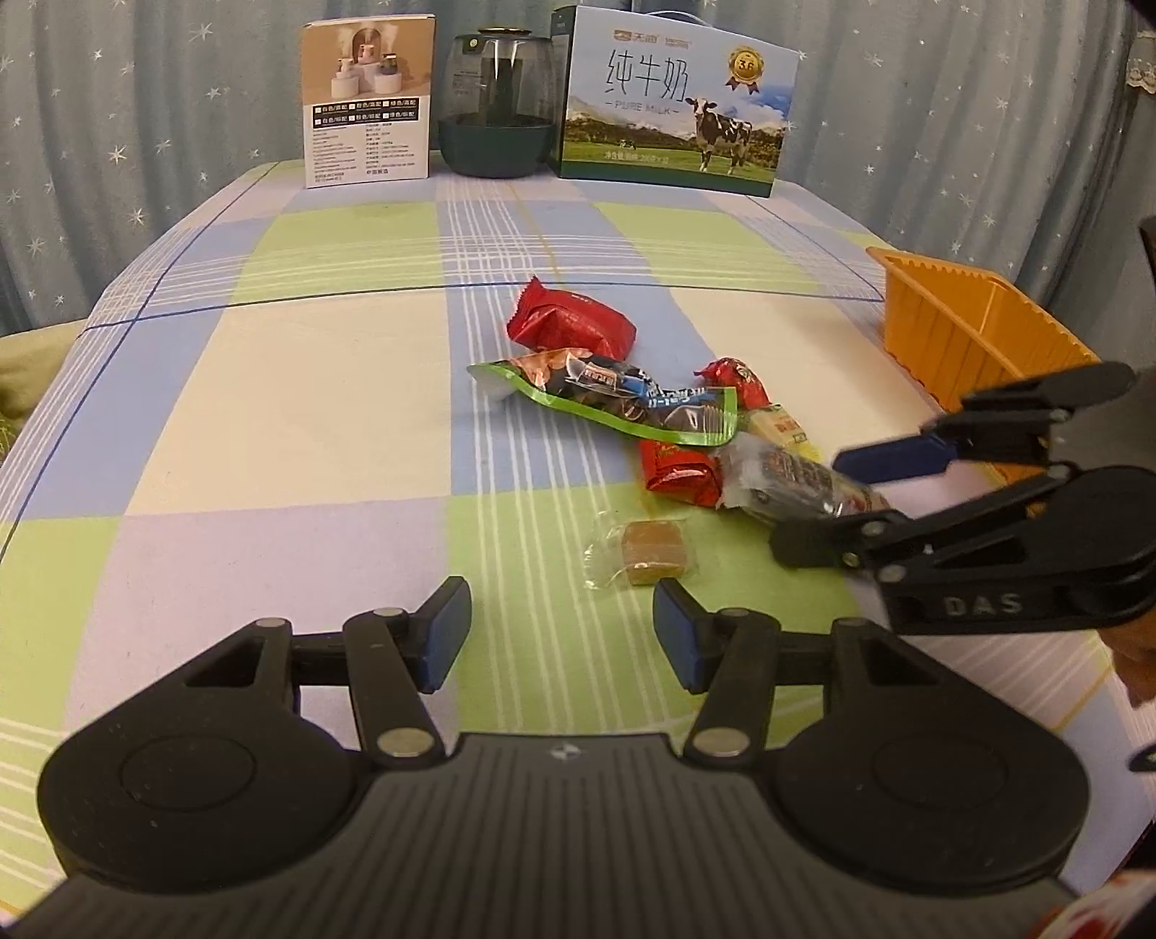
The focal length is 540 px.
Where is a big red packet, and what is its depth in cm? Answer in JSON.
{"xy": [571, 326], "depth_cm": 25.3}
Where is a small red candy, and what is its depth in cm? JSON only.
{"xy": [680, 474], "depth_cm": 20.0}
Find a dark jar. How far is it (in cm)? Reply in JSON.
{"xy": [499, 116], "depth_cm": 47.3}
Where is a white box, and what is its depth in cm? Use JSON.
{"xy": [369, 102], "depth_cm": 42.7}
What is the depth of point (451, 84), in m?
0.44
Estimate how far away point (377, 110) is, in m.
0.43
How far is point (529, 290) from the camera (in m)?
0.27
